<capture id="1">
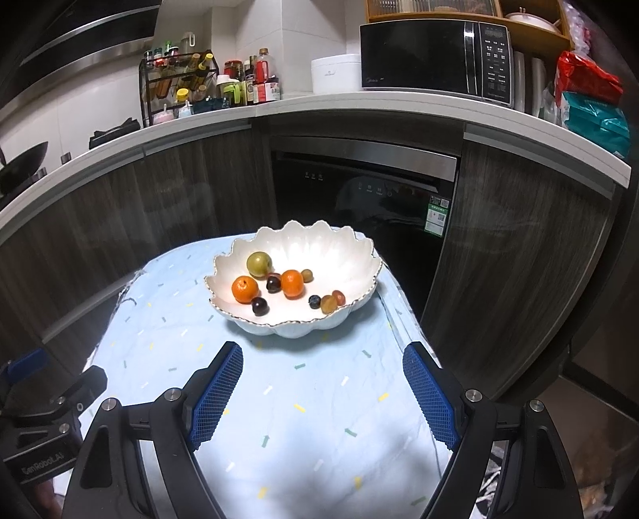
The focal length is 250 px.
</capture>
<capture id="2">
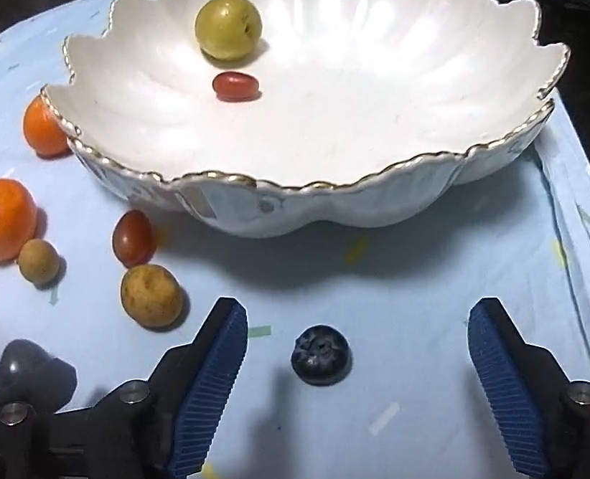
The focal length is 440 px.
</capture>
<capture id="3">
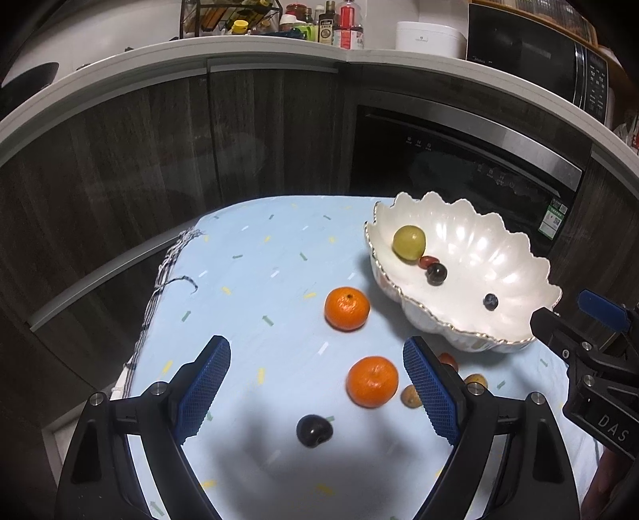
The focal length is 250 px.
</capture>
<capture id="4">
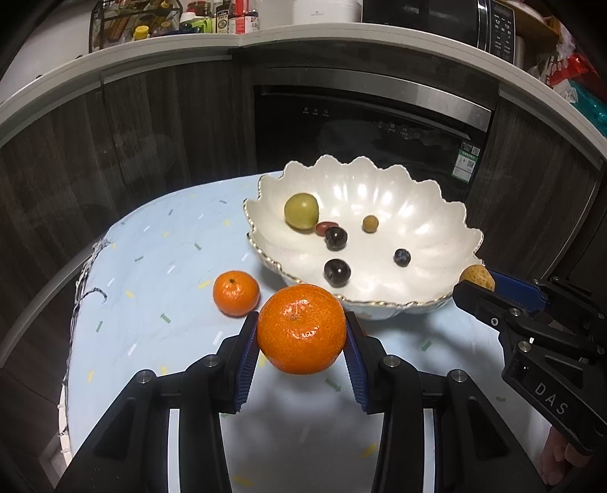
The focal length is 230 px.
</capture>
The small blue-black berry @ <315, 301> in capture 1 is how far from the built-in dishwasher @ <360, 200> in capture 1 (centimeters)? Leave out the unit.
33.1
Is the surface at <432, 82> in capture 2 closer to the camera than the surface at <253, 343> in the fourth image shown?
no
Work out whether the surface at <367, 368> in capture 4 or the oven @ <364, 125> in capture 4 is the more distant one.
oven @ <364, 125> in capture 4
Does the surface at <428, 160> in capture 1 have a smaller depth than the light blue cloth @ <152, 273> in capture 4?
no
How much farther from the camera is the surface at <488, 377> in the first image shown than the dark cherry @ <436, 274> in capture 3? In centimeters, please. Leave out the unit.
21.9
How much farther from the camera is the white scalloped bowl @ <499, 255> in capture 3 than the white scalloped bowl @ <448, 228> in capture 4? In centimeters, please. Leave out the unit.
4.1
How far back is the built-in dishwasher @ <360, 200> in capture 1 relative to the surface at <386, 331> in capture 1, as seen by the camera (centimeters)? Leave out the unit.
26.9
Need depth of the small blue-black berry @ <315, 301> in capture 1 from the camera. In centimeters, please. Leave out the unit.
38.1
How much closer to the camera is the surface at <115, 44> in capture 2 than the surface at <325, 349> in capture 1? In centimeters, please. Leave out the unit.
6.8
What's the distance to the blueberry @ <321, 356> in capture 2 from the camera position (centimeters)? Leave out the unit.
15.6
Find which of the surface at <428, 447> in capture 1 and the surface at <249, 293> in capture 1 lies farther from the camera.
surface at <249, 293> in capture 1
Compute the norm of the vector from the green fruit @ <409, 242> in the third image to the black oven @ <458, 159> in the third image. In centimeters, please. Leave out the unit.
32.9
